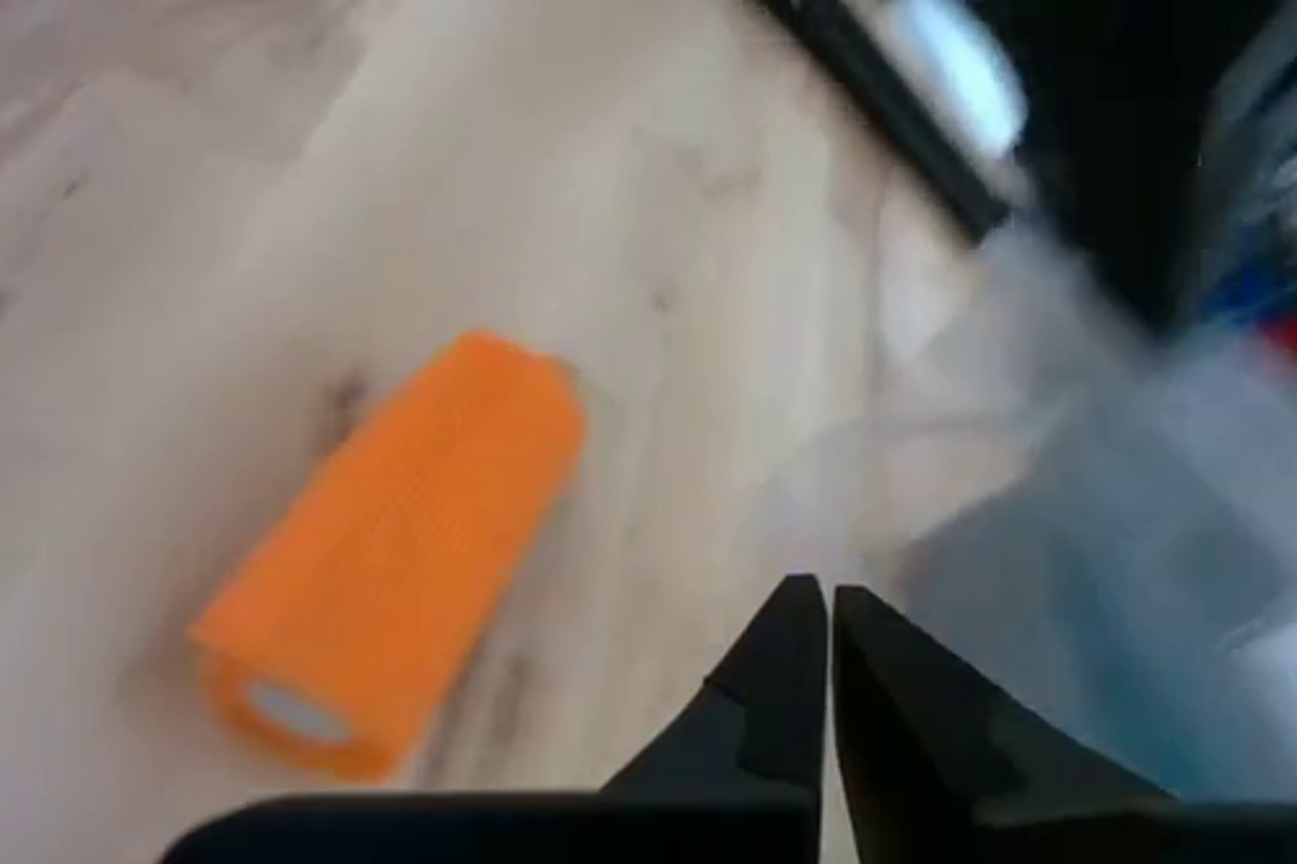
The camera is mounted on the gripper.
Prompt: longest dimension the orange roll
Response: about 4.2 inches

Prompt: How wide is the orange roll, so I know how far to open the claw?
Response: about 1.8 inches

